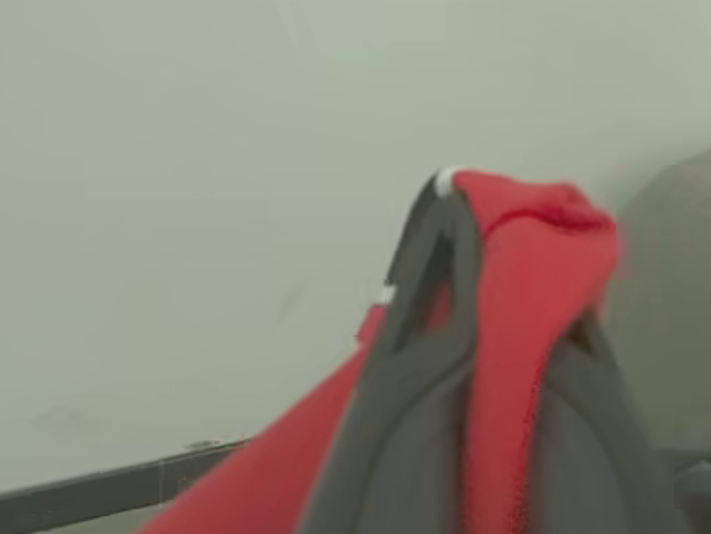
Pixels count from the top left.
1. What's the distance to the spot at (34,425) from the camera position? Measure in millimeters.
706mm
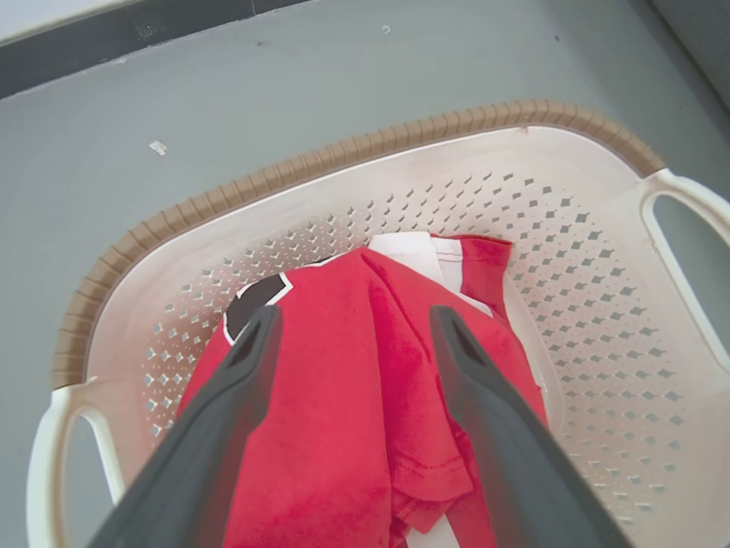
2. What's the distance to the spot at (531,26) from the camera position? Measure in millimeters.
388mm
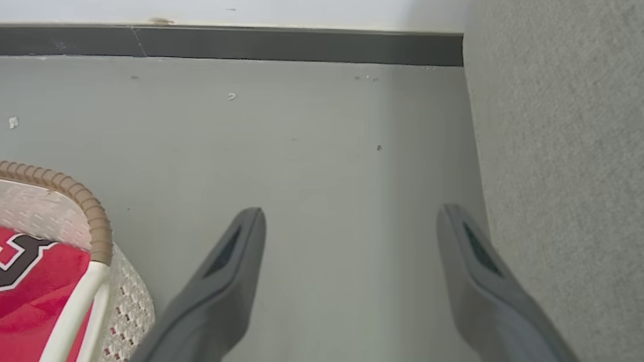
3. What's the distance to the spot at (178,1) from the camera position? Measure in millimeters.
470mm
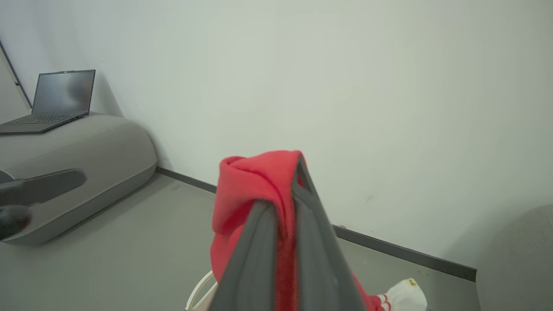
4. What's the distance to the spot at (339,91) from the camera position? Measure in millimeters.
425mm
